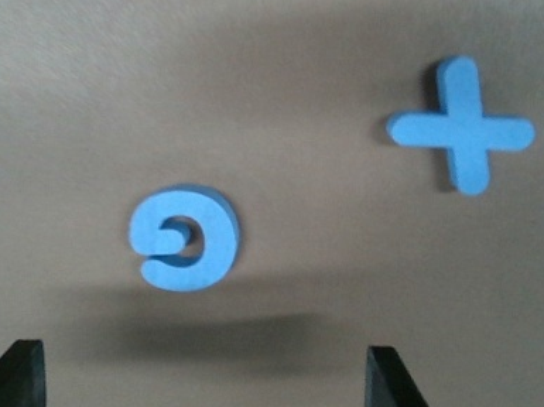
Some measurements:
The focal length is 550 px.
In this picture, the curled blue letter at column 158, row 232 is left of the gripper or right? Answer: The curled blue letter at column 158, row 232? left.
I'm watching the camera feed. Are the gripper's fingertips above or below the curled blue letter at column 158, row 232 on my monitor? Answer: The gripper's fingertips appear below the curled blue letter at column 158, row 232 in the photo.
